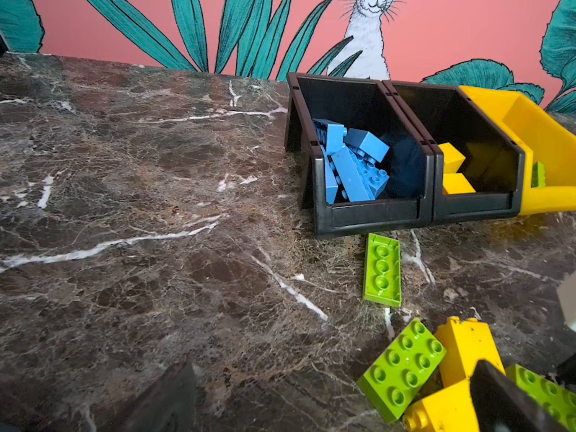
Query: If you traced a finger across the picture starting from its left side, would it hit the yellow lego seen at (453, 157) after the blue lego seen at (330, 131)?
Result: yes
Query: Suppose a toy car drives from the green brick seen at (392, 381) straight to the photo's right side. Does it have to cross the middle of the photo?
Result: no
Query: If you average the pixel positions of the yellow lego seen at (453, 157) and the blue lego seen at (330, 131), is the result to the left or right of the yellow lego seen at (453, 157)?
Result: left
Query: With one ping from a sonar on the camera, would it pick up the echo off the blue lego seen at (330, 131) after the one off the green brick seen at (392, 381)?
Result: yes
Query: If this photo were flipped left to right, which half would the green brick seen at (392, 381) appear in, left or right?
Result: left
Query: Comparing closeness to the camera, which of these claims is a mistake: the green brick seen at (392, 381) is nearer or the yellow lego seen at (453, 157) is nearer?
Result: the yellow lego is nearer
